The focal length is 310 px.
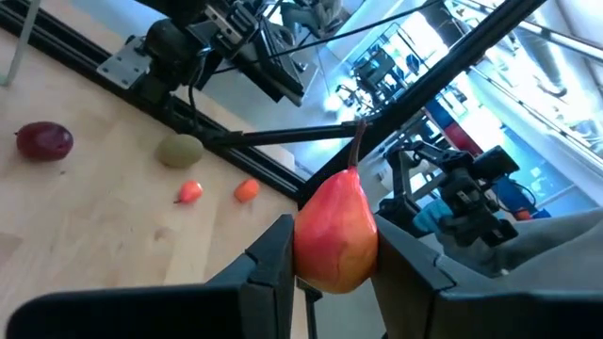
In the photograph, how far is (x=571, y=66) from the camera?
3892 mm

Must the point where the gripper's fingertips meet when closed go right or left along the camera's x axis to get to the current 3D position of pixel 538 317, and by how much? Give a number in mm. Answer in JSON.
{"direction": "right", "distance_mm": 19}

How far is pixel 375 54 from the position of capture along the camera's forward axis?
16.839 ft

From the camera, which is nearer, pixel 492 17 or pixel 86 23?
pixel 492 17

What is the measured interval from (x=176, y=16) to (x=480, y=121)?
505.5 cm

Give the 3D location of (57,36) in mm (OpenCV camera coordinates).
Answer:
(-377, -209, 462)

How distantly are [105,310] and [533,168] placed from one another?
209.24 inches

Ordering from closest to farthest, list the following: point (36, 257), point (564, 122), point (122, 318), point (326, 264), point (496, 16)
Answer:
point (122, 318) → point (326, 264) → point (36, 257) → point (496, 16) → point (564, 122)

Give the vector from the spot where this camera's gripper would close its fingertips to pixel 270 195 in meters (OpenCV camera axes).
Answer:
(-0.077, 0.027, 0.506)

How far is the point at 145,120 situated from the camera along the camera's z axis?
501 millimetres

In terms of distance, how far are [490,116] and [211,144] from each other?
4963 mm

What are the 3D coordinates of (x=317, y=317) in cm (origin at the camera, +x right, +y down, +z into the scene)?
(2.1, 23.3, 48.7)

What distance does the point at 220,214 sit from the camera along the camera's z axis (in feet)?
1.592

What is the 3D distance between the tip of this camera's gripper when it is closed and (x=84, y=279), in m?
0.308

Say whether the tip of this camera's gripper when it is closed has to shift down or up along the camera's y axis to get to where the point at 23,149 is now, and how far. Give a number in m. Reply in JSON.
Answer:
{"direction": "up", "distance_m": 0.044}

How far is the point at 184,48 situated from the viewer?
0.470 meters

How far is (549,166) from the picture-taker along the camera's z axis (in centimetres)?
416.0

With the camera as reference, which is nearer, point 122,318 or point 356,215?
point 122,318

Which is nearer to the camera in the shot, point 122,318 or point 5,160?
point 122,318

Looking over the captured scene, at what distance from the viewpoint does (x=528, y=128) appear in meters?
4.287

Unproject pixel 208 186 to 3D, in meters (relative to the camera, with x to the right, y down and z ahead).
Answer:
(-0.158, 0.024, 0.508)

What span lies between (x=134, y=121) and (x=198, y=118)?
11.9cm

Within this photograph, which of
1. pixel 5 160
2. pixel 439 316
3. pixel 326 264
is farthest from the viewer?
pixel 5 160

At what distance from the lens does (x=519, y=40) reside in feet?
13.456

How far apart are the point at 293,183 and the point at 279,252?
604mm

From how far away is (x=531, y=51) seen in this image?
406.4 centimetres

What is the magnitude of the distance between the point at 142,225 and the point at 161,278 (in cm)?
7.2
